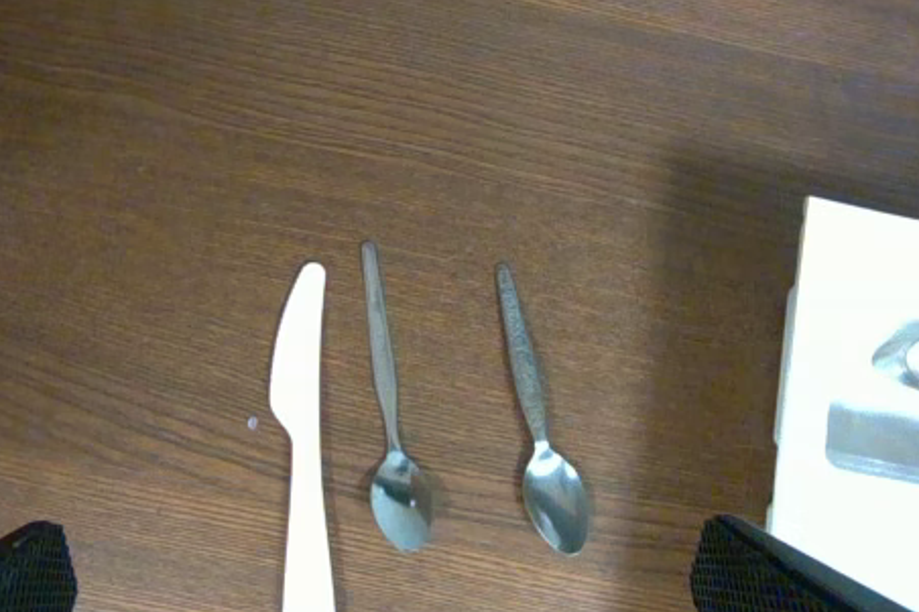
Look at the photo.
Q1. How much do the fingers need to go left or right to get in line with the white knife in centimeters? Number only. Positive means right.
A1. -4.3

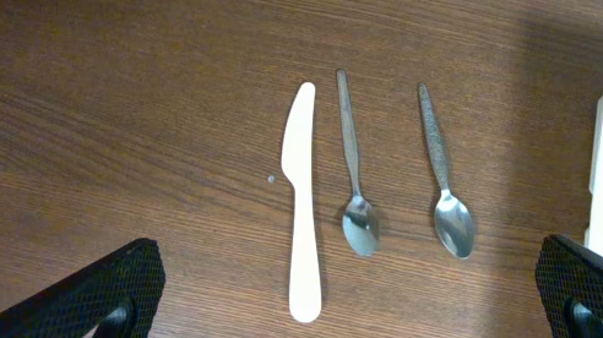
Q2. How much do the fingers need to go left or right to get in line with the white knife in centimeters? Number only. Positive means right.
A2. -4.2

